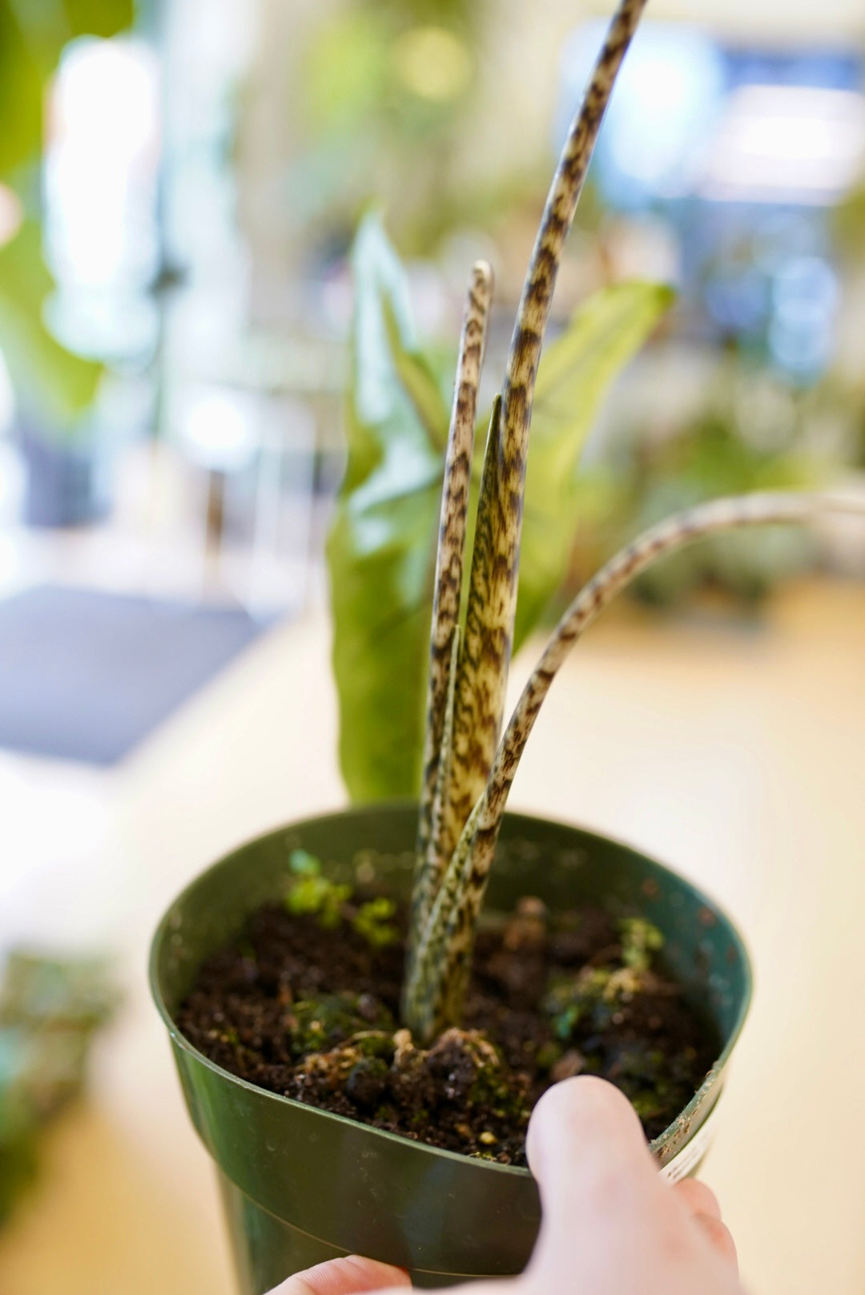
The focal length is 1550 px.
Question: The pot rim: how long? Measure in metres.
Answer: 0.113 m

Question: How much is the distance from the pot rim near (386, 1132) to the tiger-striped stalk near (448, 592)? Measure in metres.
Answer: 0.103 m

